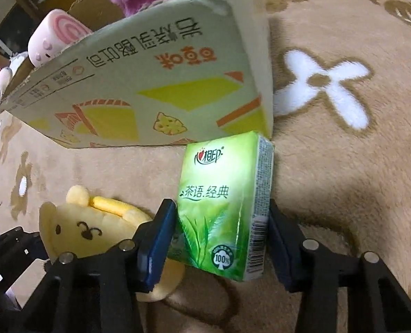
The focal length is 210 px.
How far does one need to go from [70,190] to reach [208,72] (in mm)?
128

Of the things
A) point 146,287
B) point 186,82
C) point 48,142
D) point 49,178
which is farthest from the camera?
point 48,142

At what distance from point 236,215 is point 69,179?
198mm

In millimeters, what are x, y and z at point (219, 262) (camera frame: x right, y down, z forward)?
(6, 45, 92)

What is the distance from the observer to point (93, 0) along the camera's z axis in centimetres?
16.0

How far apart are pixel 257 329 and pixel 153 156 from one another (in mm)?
150

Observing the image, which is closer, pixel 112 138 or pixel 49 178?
pixel 112 138

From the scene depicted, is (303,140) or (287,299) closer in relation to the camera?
(287,299)

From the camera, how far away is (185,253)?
0.11 m

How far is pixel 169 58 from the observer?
0.252 ft

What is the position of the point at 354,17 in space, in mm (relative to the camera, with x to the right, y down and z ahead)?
(156, -156, 142)

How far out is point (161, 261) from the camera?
8.6 cm

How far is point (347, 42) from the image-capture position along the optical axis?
136 millimetres

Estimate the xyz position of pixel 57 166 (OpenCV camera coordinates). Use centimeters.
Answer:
(-18.4, 0.4, 22.1)

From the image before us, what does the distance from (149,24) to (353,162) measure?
0.13m

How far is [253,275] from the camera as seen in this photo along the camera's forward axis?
9.3 cm

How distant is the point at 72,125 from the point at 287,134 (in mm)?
170

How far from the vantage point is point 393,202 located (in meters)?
0.09

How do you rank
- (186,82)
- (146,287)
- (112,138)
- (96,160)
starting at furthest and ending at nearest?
1. (96,160)
2. (112,138)
3. (186,82)
4. (146,287)

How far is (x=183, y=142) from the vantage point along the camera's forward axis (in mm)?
156

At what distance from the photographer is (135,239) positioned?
0.290 ft

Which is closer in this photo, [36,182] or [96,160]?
[96,160]

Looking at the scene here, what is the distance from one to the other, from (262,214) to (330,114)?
8.8 cm
